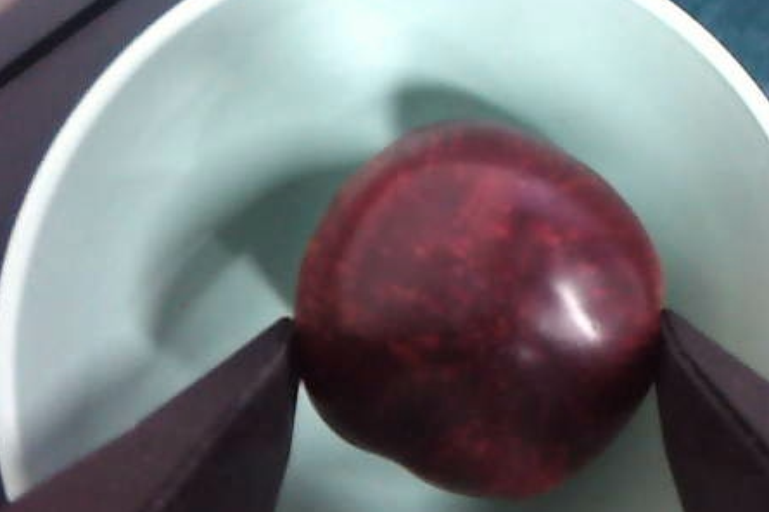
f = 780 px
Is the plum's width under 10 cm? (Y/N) Y
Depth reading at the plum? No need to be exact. about 10 cm
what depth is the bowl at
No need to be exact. about 14 cm
